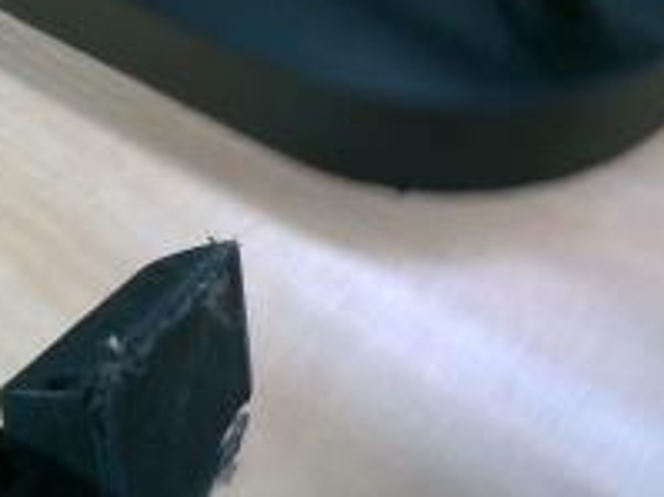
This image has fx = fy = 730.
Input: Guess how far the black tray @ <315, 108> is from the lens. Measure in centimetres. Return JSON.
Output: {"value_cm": 15.2}
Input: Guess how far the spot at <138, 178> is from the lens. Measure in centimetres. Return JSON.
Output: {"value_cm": 17.4}
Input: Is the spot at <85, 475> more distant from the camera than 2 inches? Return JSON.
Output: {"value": true}
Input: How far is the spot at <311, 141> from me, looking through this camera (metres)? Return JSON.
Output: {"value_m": 0.162}
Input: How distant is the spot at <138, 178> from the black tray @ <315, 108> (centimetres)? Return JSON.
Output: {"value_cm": 4.7}
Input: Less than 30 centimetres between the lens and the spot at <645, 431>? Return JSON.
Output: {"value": true}
